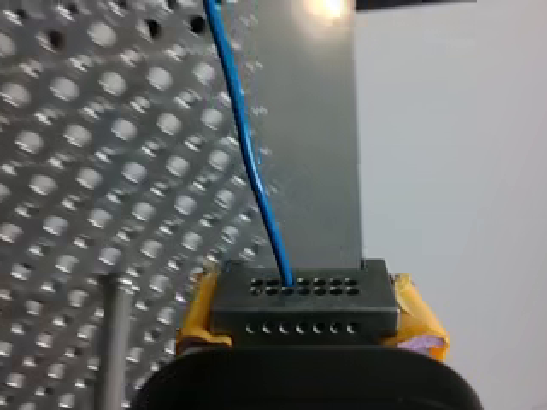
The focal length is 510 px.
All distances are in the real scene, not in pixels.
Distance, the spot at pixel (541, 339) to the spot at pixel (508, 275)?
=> That's roughly 0.197 meters.
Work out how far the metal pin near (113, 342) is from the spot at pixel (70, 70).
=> About 0.116 meters apart.
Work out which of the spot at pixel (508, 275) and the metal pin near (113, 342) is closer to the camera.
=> That's the metal pin near (113, 342).
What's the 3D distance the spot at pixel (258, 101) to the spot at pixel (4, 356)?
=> Just about 0.181 meters.
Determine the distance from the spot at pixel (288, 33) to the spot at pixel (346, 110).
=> approx 0.047 meters
